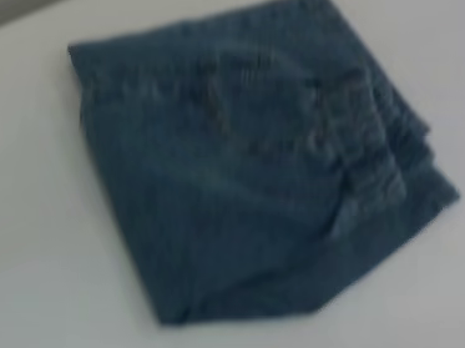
width of the pants near (243,164) in scene: 26.9 cm
camera-to-pants near (243,164) distance: 62.2 cm
